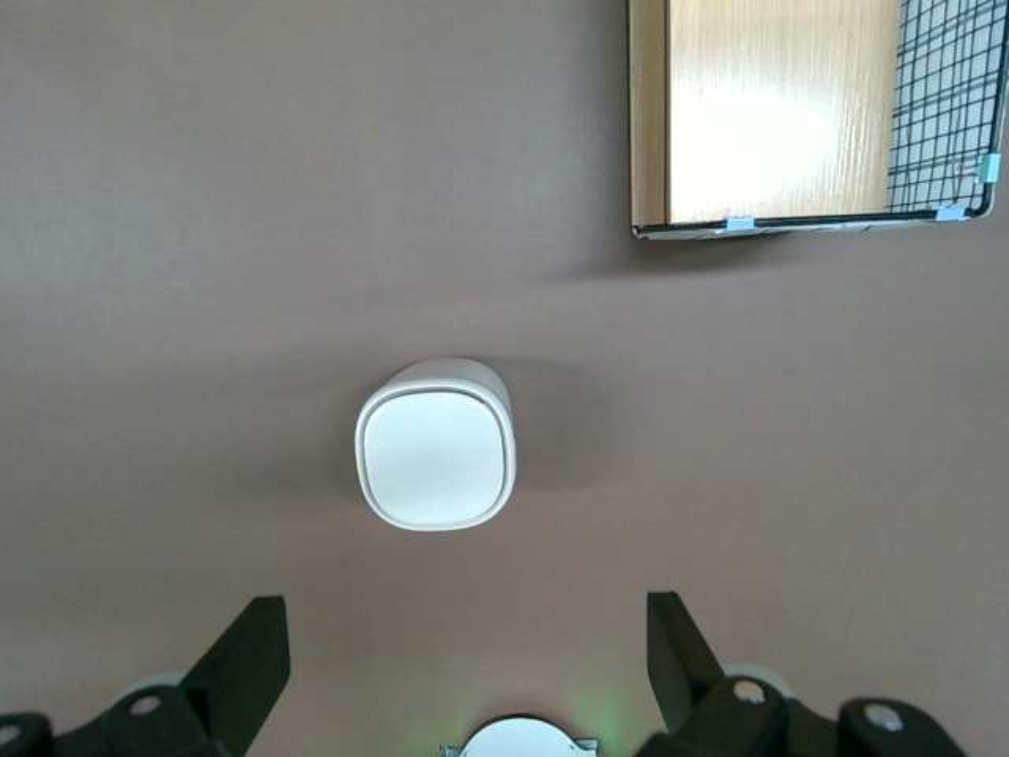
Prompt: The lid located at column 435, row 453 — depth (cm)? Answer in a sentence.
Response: Its depth is about 50.5 centimetres.

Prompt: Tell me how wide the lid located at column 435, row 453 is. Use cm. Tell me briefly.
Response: Around 12.7 centimetres across.

